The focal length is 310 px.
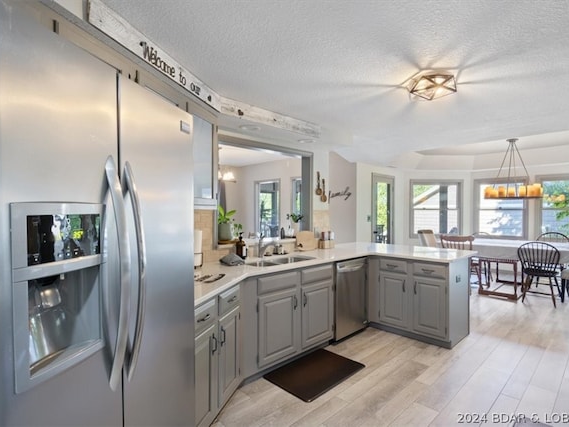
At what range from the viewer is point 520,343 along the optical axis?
3197mm

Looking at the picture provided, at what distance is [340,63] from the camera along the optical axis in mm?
2083

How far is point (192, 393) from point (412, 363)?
213 cm

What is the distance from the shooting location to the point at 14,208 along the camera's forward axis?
2.34ft

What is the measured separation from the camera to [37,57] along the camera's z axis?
2.54 feet

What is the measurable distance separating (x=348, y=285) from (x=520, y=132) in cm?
286

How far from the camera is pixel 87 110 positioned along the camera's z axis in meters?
0.93

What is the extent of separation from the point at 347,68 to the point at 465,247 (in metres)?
4.43

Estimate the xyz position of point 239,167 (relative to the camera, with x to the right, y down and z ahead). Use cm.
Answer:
(-114, -117, 791)

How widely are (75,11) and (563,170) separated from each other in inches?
316

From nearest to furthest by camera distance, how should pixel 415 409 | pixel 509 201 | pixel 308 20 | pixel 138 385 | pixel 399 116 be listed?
1. pixel 138 385
2. pixel 308 20
3. pixel 415 409
4. pixel 399 116
5. pixel 509 201

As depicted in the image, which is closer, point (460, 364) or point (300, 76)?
point (300, 76)

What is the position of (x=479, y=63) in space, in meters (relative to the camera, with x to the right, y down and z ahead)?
(1.31, -1.01, 2.07)

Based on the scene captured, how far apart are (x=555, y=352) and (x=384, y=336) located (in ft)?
5.22

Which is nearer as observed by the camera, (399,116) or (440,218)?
(399,116)

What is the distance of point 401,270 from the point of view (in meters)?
3.41

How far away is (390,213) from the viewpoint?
675 cm

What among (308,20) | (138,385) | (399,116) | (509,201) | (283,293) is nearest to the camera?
(138,385)

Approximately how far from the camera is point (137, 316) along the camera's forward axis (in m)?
1.08

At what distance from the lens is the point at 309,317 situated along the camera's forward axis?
2.94 m

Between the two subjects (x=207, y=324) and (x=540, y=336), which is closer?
(x=207, y=324)

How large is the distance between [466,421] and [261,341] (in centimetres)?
153

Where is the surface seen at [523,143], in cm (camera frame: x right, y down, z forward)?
(446, -130, 572)
